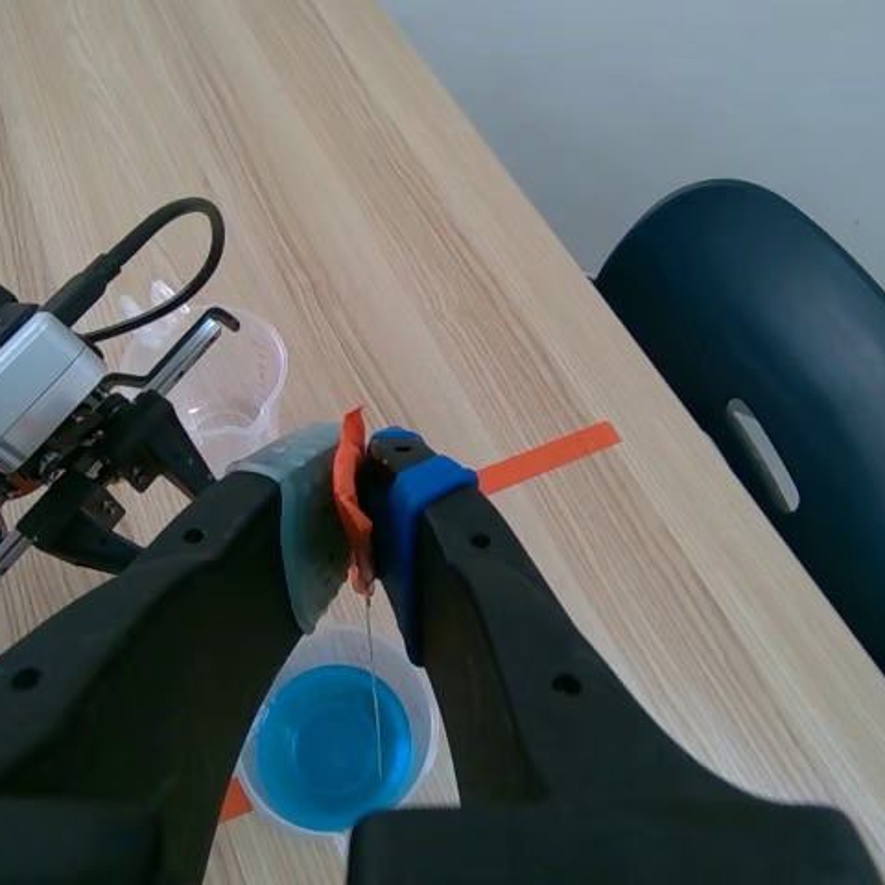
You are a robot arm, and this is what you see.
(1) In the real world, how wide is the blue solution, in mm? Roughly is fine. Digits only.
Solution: 81
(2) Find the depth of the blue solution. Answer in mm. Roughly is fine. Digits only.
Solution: 381
